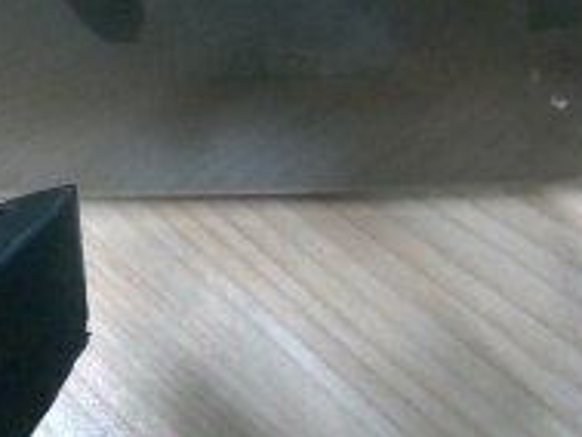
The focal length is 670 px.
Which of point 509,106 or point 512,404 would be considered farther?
point 512,404

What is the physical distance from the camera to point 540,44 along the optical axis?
7.8cm

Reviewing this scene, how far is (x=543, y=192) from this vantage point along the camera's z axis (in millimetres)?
137

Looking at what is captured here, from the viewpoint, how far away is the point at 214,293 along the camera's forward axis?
13.1 centimetres

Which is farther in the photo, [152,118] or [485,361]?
[485,361]

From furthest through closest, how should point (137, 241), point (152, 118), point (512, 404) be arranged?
point (137, 241), point (512, 404), point (152, 118)

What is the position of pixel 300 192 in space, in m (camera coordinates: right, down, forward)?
(0.002, -0.005, 0.135)

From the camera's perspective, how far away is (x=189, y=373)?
0.123m

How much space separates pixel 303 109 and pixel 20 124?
0.134 ft

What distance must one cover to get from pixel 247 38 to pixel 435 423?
75 millimetres

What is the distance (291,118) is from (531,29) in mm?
34

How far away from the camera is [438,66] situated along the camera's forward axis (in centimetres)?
8.2

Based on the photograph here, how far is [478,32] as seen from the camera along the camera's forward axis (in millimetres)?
76

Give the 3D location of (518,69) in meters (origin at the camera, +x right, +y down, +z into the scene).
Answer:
(0.028, -0.019, 0.083)

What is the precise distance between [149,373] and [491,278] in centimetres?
6.7

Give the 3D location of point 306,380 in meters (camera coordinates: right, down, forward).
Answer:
(0.003, 0.029, 0.122)

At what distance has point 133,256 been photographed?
0.136 m

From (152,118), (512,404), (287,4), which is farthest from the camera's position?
(512,404)

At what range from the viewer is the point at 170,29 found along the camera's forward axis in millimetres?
75

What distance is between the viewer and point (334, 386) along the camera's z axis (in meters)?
0.121

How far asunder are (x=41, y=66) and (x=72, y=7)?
1.3 centimetres

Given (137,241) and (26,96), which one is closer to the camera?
(26,96)

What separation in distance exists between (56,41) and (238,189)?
0.061m
